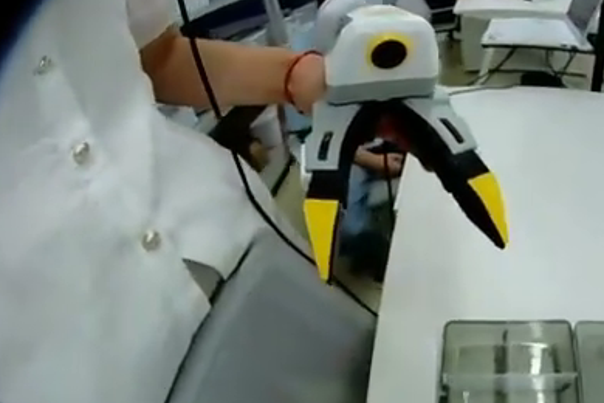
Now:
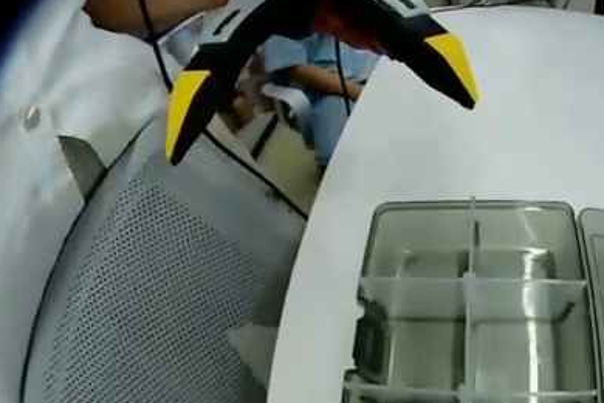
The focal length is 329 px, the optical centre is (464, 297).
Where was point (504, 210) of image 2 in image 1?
[525, 324]
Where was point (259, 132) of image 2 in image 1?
[274, 179]
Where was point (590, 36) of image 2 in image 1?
[589, 123]
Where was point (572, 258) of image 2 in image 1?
[568, 353]
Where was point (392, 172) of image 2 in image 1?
[440, 278]
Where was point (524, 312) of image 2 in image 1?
[536, 386]
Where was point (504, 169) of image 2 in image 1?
[522, 278]
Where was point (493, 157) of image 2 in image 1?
[514, 267]
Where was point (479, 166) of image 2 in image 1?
[504, 275]
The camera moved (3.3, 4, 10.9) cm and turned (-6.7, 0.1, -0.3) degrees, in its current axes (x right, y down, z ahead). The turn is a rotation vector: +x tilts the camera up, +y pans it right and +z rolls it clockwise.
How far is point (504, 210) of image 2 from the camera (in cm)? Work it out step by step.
Match in image 1: (525, 324)
Lens distortion: small
With the camera's turn undone = (525, 324) rotated by (6.7, -0.1, 0.3) degrees = (524, 286)
Parallax in y = 286 - 210 = 76 px
Pixels from centre = 286 - 297 = -11 px
Depth = (focal length × move down - pixels from centre × move ahead) / parallax = (329 × 4 - (-11) × 10.9) / 76 = (1316 - (-119.9)) / 76 = 1435.9 / 76 = 18.9 cm
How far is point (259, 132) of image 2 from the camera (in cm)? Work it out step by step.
Match in image 1: (274, 179)
Lens distortion: too large to triangulate
Depth ≈ 140.9 cm
